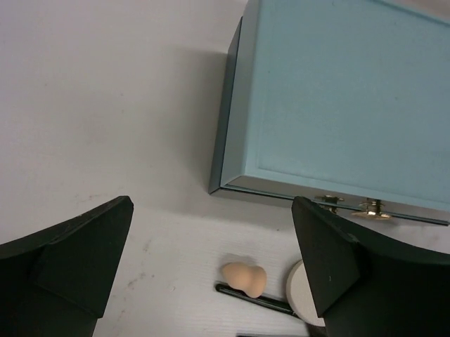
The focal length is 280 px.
Relative to the box at pixel (337, 98), is steering to the right a move toward or away from it? Format: JSON
Answer:
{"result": "toward"}
After a horizontal flip of this frame, like a selfie preview, where would the box at pixel (337, 98) appear: right or left? Format: JSON
Answer:
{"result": "left"}
